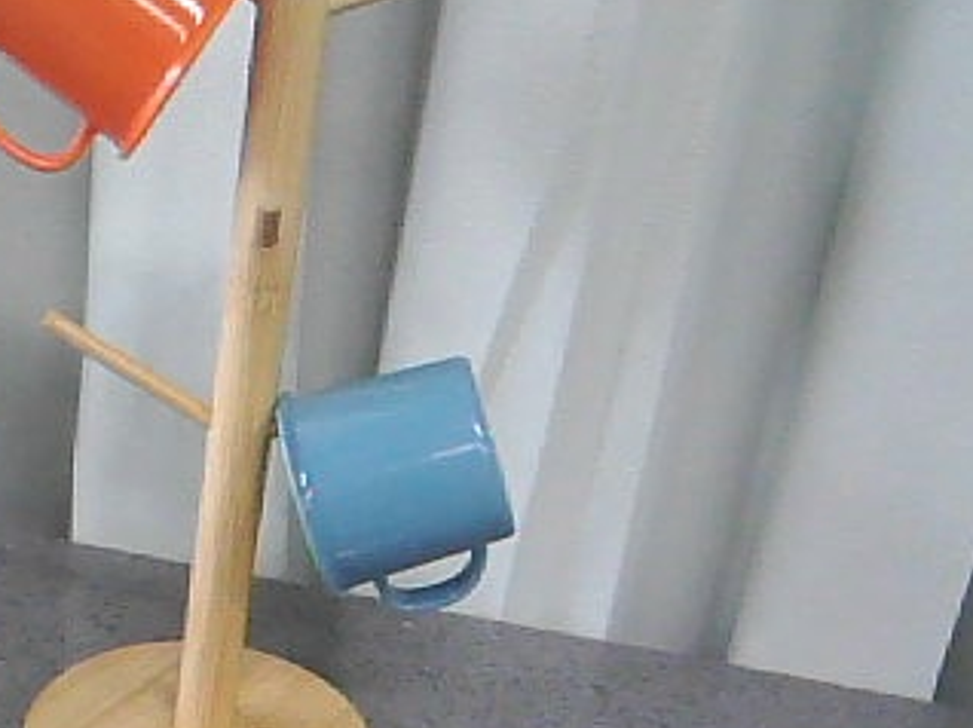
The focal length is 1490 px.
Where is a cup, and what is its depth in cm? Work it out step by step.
Pixel: (393, 463)
Endpoints: (302, 515), (499, 470)
Apparent size = √((499 - 302)² + (515 - 470)²) = 202 px
Actual size ≈ 6.7 cm
Depth = focal length × actual size / apparent size = 1490 × 6.7 / 202 = 49.4 cm
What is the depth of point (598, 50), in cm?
57.4
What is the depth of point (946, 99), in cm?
57.6
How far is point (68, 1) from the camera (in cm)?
43.2
